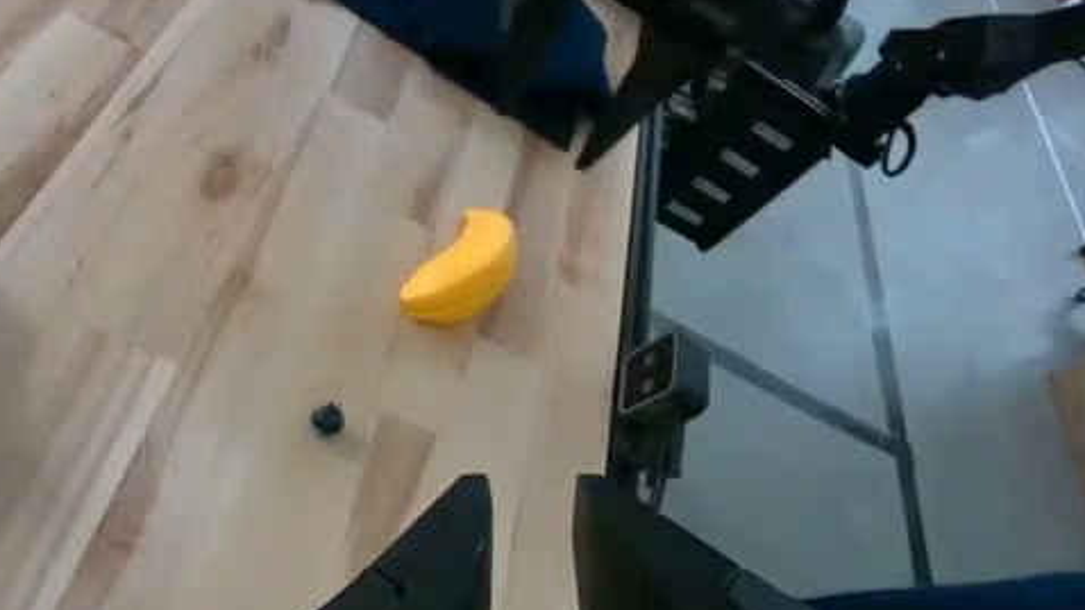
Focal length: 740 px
Q: Is the banana at (461, 270) too wide to fit in the gripper, which opens to 7 centimetres? Write 1 for yes and 0 for no.
A: 0
Q: So if the banana at (461, 270) were to go to where the small dark berry at (332, 416) is, what's that move in the camera's left/right, up/down and forward/back? Give it in cm.
A: 5.9 centimetres left, 7.5 centimetres down and 5.1 centimetres back
